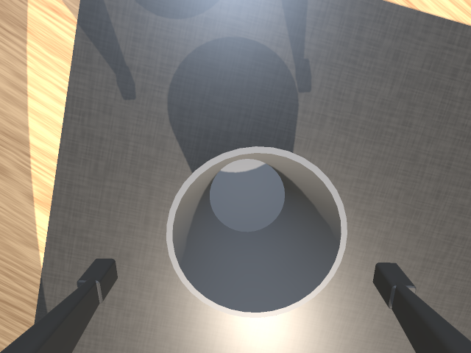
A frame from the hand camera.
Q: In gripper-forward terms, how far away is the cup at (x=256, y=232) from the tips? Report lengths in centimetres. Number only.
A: 9.6
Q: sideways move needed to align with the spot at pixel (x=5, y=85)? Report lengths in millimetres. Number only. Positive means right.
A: -168
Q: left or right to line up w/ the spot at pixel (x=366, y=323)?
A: right
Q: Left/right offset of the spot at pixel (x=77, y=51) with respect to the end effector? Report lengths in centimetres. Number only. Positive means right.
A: -11.5
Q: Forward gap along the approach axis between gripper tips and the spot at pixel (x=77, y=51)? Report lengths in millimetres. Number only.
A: 112
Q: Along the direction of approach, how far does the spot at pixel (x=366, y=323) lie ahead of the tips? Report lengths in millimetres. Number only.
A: 97
